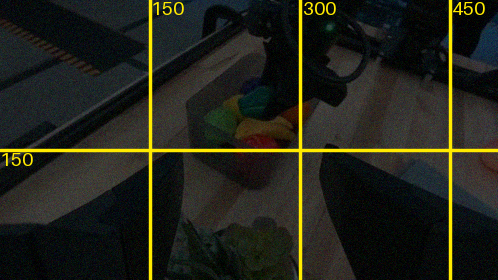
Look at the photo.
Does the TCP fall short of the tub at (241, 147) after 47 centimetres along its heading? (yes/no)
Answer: No.
